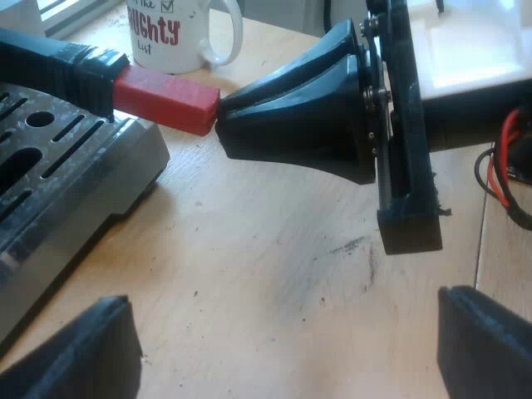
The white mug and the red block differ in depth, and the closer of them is the red block.
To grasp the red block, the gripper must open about 22 mm.
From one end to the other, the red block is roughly 47 mm.
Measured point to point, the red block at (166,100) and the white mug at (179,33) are 291 mm apart.
